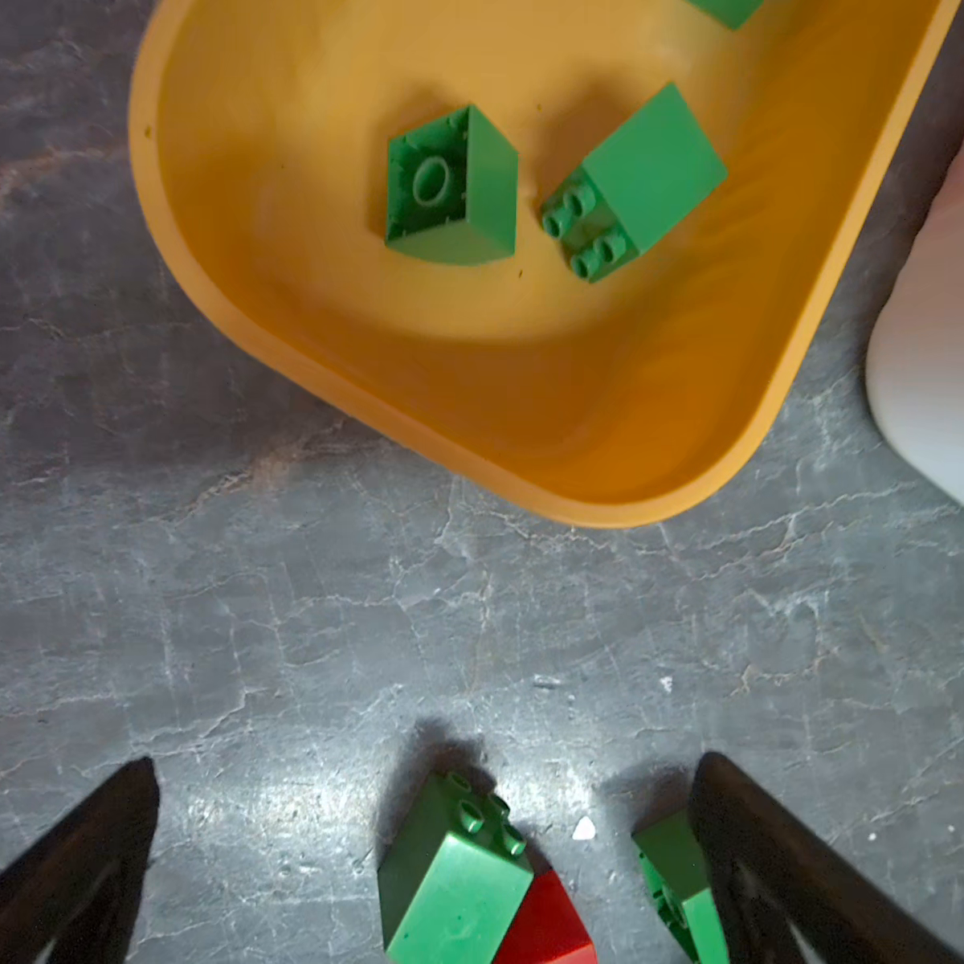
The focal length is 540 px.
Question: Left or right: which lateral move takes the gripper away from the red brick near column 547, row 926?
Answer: left

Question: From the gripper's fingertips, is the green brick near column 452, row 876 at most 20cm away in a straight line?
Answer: yes

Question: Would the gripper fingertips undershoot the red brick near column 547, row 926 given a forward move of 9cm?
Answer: no

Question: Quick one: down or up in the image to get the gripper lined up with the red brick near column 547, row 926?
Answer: down

